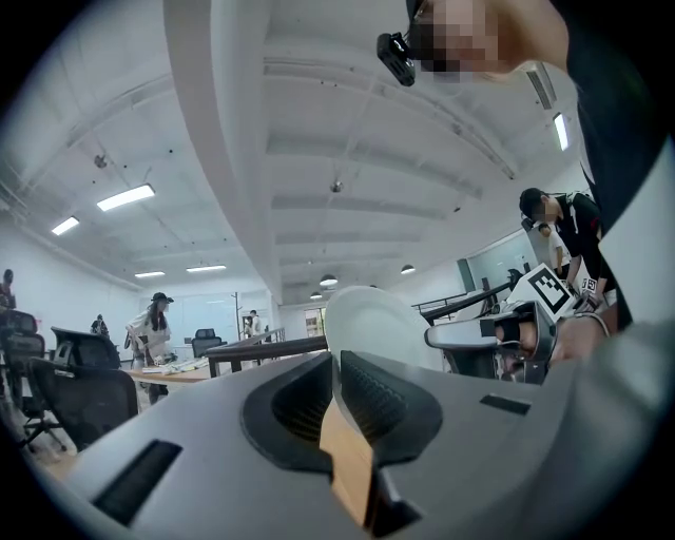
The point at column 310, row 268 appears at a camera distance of 7.5 m.
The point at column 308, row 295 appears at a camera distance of 8.2 m.
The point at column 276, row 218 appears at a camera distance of 4.1 m.
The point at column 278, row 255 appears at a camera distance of 6.0 m.
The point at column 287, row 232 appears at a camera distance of 4.9 m.
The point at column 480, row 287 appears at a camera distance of 5.4 m.
